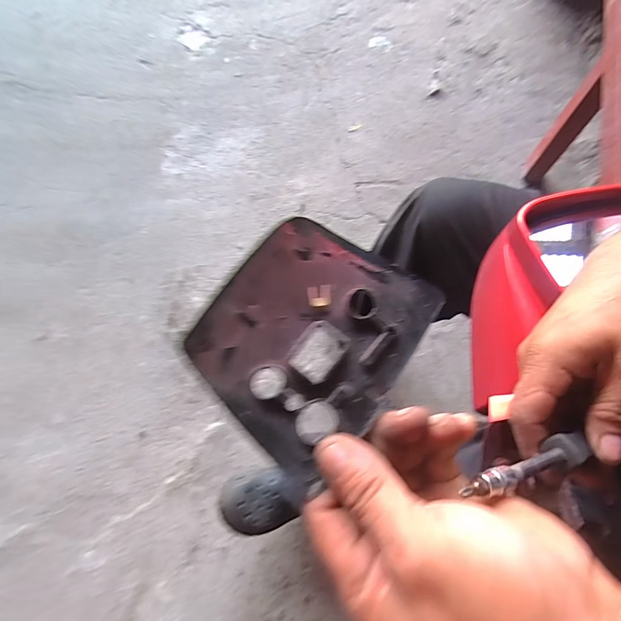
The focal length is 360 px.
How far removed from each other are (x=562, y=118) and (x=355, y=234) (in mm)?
564

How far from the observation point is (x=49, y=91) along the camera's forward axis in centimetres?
128.2

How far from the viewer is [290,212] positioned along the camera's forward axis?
1049mm

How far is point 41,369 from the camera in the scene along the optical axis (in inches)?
38.98

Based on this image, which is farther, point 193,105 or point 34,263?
point 193,105

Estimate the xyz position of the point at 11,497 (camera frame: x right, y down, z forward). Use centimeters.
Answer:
(-67.5, 42.2, 90.4)

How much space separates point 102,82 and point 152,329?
93.8cm

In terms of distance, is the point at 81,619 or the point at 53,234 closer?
the point at 81,619

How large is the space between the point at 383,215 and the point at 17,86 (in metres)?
1.347

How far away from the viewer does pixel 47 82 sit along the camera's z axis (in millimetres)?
1301

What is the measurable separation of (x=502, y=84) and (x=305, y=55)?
678 mm

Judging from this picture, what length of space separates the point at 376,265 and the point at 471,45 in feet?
4.734

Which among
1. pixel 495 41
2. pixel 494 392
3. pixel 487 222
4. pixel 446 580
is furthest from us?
pixel 495 41

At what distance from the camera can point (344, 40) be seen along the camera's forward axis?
1238 mm

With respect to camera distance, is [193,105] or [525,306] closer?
[525,306]

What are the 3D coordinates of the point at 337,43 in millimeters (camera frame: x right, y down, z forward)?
(102, -945, 1235)

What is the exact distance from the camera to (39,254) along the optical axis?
107.8 cm

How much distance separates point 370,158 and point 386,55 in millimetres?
460

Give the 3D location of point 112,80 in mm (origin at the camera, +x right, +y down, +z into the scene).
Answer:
(-676, -799, 1276)

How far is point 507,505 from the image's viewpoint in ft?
0.559

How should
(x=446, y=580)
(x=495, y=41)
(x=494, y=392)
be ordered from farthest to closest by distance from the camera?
(x=495, y=41), (x=494, y=392), (x=446, y=580)

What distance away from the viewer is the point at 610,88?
628 mm

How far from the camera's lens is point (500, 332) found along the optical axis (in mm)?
350
